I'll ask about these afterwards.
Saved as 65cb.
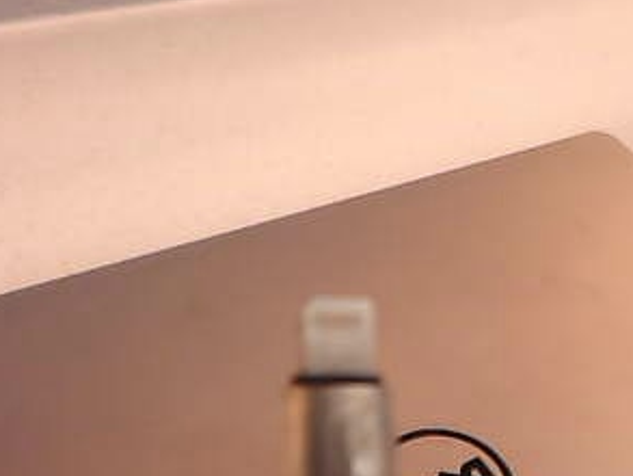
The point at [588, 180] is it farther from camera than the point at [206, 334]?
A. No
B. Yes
B.
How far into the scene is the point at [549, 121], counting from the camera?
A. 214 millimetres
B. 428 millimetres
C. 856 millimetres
B.
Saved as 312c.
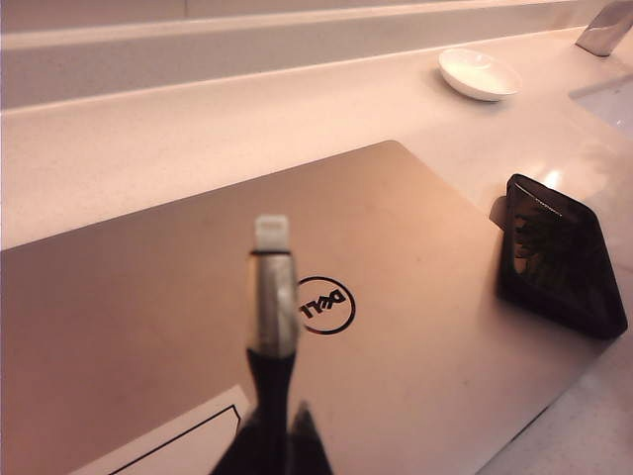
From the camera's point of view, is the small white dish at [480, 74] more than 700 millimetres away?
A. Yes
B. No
B.
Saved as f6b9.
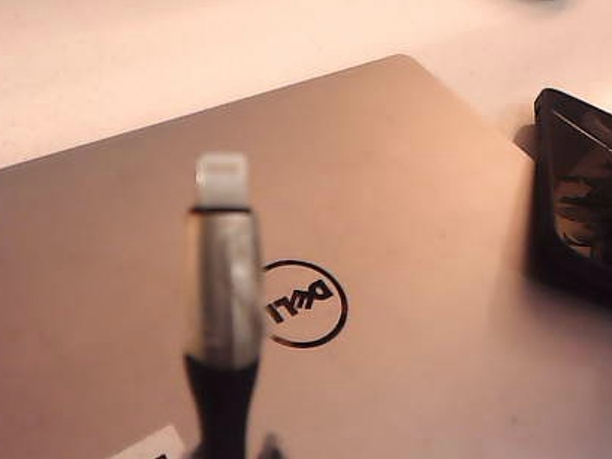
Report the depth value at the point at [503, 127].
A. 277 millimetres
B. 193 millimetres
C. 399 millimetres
C.
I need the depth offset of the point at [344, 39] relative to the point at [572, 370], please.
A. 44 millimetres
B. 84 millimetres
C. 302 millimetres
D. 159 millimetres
D.
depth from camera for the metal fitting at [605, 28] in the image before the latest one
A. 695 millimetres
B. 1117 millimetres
A.
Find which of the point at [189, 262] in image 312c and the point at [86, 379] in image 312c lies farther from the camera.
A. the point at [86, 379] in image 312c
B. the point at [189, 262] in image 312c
B.
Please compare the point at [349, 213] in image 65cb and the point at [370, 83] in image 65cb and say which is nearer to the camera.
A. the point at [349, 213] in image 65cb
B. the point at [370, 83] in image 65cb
A.
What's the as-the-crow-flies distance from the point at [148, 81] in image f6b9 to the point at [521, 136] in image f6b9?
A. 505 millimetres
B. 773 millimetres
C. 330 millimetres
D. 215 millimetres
D.
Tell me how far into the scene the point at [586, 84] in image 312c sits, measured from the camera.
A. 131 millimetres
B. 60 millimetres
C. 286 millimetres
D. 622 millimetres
D.
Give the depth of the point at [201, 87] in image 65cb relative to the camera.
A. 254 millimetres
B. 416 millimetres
B.
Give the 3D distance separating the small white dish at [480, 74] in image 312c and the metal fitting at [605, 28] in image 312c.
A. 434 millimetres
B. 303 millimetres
B.
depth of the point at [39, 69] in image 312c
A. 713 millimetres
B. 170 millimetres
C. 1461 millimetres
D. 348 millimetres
D.
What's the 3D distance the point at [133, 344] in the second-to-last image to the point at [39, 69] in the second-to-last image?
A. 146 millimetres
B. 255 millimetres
B.
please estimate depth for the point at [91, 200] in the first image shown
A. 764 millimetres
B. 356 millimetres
B.
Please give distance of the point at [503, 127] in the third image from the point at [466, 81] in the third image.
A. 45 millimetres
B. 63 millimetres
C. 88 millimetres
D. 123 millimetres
A.
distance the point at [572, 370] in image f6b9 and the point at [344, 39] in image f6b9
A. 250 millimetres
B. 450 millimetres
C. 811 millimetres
A.
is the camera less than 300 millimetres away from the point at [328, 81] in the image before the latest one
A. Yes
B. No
B.
